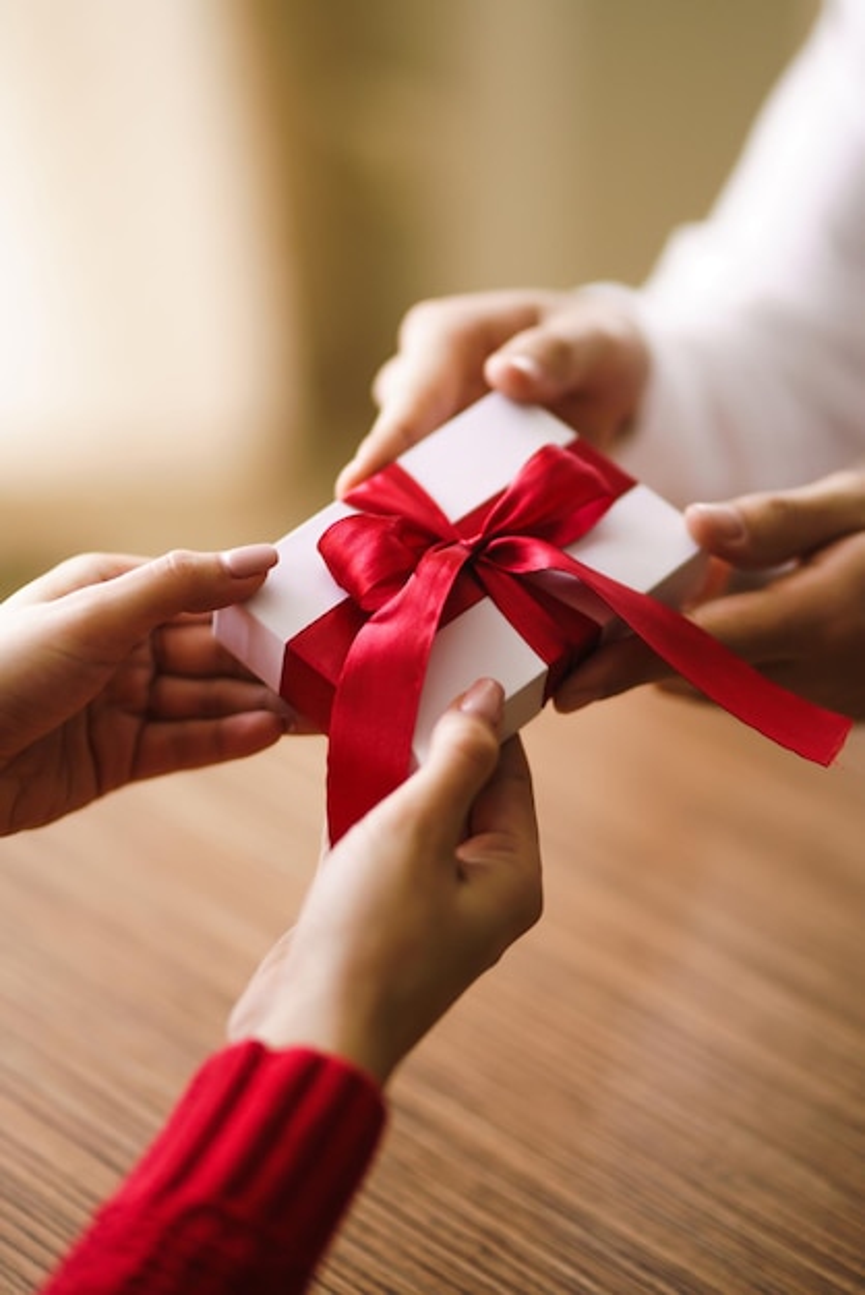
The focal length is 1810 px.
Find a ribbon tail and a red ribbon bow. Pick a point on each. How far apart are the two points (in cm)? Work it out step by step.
Ribbon tail: pixel (721, 671), depth ≈ 50.3 cm
Red ribbon bow: pixel (501, 565), depth ≈ 50.4 cm
Difference across the image ≈ 6.8 cm
Depth difference = 50.4 − 50.3 = 0.1 cm
Straight-line distance = √(difference across the image² + depth difference²) = √(6.8² + 0.1²) = 6.8 cm
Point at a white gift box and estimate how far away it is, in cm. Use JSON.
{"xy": [481, 629], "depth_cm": 49.3}
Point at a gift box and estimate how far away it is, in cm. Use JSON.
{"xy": [464, 592], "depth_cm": 49.9}
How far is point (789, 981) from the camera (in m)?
0.561
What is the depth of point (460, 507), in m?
0.526
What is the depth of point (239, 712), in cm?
55.4
